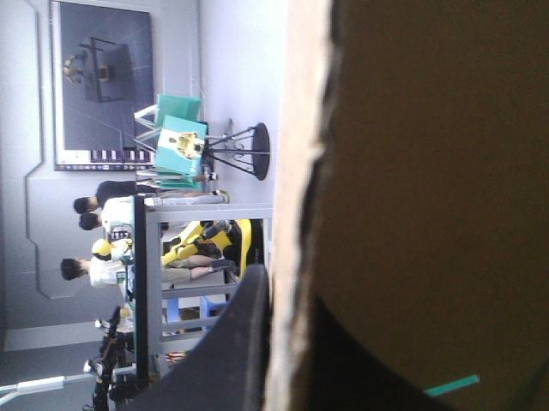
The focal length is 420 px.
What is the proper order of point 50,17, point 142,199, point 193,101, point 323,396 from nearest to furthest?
point 323,396 → point 142,199 → point 193,101 → point 50,17

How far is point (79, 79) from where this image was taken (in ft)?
17.161

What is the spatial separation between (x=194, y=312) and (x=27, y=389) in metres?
2.666

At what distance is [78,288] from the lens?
5.596 m

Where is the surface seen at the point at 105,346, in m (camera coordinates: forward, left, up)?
(2.279, 0.882, -0.864)

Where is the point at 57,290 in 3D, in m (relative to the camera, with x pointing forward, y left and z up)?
(5.552, 2.771, -1.380)

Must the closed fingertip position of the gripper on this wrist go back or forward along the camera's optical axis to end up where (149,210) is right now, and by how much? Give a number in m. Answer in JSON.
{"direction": "forward", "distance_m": 1.750}

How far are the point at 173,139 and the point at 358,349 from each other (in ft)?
10.958

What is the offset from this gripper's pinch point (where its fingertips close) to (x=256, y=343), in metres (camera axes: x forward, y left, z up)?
(-0.042, 0.004, 0.002)

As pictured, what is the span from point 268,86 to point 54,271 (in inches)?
155.65

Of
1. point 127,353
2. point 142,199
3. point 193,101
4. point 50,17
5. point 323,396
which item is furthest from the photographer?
point 50,17

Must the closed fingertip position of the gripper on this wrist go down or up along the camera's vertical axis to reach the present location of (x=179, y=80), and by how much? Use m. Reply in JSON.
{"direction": "up", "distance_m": 1.375}

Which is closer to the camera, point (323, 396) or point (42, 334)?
point (323, 396)

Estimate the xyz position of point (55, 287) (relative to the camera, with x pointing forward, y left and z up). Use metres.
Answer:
(5.542, 2.788, -1.334)

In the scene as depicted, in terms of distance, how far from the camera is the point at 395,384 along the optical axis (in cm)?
6.4

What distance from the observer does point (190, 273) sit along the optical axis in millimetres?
4518

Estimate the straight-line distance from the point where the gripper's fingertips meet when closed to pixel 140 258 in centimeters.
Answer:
180.9

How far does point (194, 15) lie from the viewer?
5.422m

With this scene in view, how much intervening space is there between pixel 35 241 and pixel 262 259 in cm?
346.8

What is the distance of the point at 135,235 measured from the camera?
1799 millimetres

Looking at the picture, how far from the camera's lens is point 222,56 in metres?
4.575

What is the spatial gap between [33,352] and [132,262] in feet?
14.514

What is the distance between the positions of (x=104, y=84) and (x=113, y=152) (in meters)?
0.856

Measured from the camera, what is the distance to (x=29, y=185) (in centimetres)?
529.1

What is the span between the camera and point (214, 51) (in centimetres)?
483.7

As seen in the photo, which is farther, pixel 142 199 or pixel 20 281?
pixel 20 281

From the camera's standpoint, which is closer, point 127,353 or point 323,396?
point 323,396
